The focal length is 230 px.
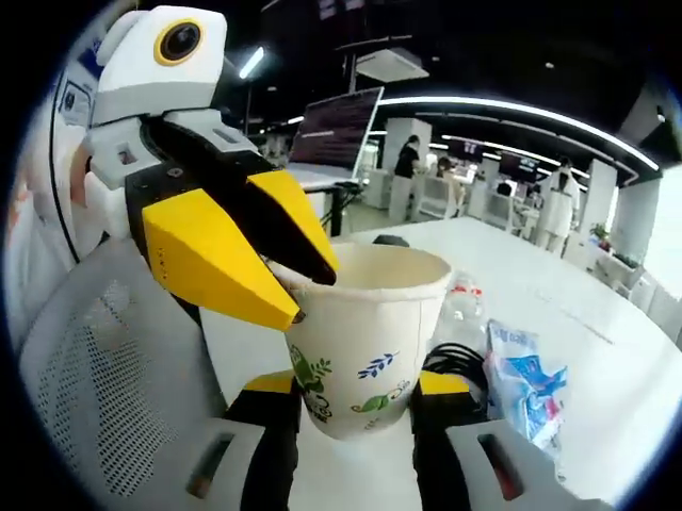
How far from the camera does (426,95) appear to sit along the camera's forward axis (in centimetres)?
322.0

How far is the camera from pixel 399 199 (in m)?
3.472

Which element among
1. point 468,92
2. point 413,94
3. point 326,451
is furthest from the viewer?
point 413,94

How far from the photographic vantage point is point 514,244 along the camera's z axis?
75.2 centimetres

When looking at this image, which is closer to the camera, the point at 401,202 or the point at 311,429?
the point at 311,429

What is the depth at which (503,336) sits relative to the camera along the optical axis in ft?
0.744

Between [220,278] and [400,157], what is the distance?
3.644m

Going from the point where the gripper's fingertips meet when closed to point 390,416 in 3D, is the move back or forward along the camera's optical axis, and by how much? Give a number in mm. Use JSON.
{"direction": "back", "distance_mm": 51}

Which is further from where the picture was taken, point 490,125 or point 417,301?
point 490,125

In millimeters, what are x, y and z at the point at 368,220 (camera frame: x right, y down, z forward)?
(251, -690, 3444)

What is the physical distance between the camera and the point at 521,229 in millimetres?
2245

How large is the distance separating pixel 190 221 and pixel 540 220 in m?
3.024

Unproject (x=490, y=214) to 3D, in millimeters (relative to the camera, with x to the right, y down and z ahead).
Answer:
(1708, -628, 2350)

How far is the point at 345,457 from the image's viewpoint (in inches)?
5.24

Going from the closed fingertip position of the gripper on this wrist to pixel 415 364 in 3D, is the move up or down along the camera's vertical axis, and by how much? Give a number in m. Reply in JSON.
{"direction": "up", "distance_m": 0.021}

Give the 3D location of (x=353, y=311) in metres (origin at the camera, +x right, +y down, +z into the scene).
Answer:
(0.000, 0.011, 0.055)

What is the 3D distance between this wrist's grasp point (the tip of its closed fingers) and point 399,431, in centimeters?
10.2

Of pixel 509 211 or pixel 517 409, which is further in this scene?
pixel 509 211

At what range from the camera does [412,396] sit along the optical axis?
0.084m

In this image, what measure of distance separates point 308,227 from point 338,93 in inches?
199.80

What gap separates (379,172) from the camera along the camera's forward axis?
395.7 cm

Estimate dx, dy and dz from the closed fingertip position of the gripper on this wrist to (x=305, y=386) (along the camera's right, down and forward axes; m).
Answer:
(-0.029, -0.008, -0.050)

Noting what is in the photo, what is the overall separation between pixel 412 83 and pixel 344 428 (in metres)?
4.580

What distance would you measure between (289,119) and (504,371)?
574.5 centimetres

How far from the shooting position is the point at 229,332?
24.2 centimetres

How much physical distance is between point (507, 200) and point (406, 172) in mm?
1675

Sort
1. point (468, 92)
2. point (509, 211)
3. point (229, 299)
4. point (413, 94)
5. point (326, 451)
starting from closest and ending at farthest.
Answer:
point (229, 299) → point (326, 451) → point (509, 211) → point (468, 92) → point (413, 94)
